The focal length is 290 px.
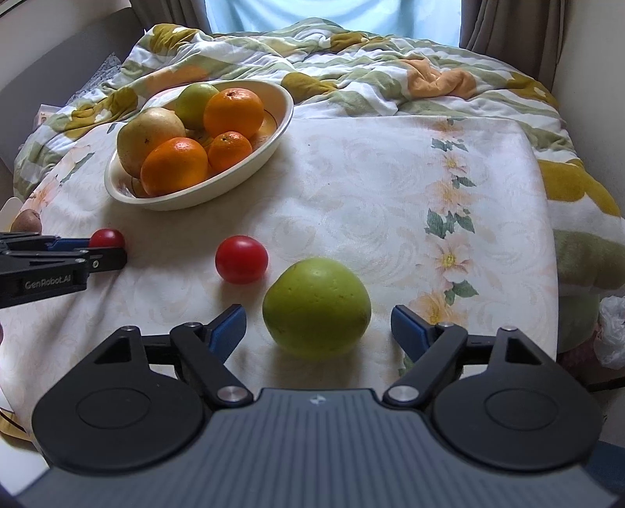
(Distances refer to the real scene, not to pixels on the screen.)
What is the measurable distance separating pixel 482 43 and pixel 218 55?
1.014 metres

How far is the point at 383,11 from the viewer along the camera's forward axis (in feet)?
3.260

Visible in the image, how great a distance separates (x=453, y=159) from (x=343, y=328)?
189 millimetres

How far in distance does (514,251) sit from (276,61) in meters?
0.814

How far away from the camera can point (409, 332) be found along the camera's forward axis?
110 millimetres

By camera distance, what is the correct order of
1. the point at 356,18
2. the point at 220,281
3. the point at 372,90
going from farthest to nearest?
the point at 356,18 → the point at 372,90 → the point at 220,281

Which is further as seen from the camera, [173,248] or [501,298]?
[173,248]

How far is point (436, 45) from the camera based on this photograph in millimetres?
843

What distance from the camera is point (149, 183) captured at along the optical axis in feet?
0.633

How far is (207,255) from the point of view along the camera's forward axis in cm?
19.4

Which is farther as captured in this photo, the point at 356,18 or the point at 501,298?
the point at 356,18

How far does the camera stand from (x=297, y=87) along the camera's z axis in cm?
61.0

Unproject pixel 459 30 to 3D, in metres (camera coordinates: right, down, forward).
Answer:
(0.653, -0.964, 0.943)

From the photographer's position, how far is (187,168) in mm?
192

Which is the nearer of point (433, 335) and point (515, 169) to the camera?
point (433, 335)

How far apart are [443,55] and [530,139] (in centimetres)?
49.6

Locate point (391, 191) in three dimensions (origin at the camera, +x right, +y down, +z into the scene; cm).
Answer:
(5.6, -3.8, 21.1)

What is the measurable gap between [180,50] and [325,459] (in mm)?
1132

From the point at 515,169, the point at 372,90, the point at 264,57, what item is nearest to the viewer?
the point at 515,169

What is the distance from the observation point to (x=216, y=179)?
187 mm

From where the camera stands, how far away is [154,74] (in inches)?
29.58

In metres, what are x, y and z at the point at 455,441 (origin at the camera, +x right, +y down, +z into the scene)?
(0.025, 0.036, 0.039)

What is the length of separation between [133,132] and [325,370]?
23.9 cm
